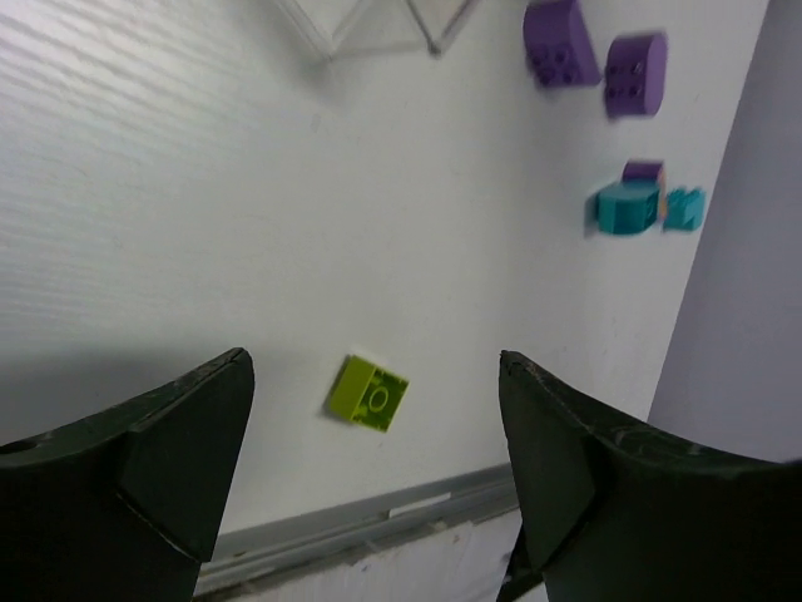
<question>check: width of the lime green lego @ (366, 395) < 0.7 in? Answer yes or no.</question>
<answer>no</answer>
